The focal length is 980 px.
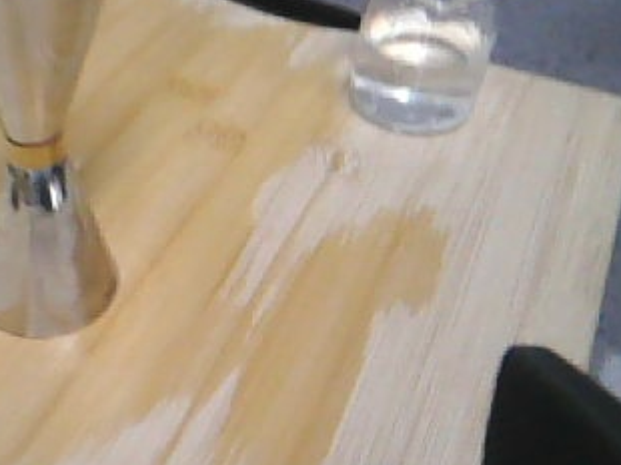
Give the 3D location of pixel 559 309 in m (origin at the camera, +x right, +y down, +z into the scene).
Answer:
(0.070, 0.021, 0.299)

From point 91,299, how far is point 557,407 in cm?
18.8

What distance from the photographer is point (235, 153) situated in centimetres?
33.6

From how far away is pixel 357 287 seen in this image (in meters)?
0.295

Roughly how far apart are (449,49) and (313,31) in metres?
0.081

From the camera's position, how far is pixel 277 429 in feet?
0.836

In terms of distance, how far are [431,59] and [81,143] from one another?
0.402 feet

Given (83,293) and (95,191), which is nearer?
(83,293)

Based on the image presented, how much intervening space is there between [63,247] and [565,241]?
0.157 meters

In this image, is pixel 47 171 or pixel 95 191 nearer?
pixel 47 171

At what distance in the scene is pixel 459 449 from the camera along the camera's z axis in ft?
0.847

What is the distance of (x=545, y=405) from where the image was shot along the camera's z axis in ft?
0.344

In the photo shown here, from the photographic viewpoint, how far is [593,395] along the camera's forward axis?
107mm

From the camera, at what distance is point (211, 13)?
0.402m

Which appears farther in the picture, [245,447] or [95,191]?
[95,191]

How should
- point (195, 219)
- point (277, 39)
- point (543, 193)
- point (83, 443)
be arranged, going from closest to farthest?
point (83, 443), point (195, 219), point (543, 193), point (277, 39)

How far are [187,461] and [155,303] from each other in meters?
0.052

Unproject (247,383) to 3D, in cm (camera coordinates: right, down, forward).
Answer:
(-1.7, 3.9, 26.4)

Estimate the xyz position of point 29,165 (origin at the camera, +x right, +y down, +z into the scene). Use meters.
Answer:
(-0.071, -0.016, 0.242)

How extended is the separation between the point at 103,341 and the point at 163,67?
137 millimetres

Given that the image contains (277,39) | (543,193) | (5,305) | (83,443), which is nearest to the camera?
(83,443)

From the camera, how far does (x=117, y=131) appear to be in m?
0.336

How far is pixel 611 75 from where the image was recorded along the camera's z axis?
1.407 ft
